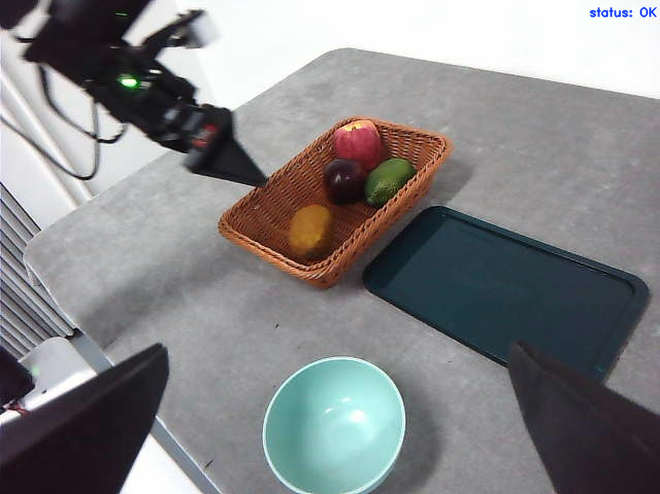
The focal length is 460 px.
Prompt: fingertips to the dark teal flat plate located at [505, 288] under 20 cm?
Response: no

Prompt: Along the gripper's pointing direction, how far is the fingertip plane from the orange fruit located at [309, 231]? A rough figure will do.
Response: That'd be 42 cm.

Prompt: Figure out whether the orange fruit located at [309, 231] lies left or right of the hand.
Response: Left, no doubt.

